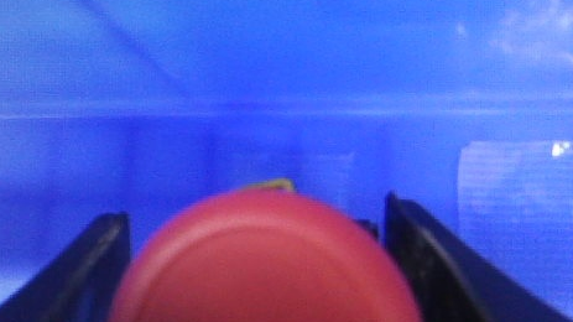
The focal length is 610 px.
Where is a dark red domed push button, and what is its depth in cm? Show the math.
Location: (262, 295)
Opposite edges: (116, 293), (410, 293)
Size in pixels = 410 - 116 = 294 px
Real size ≈ 3.6 cm
Distance = focal length · real size / size in pixels = 610 · 3.6 / 294 = 7.5 cm
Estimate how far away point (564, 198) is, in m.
0.140
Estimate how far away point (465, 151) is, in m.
0.147
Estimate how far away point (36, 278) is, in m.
0.089
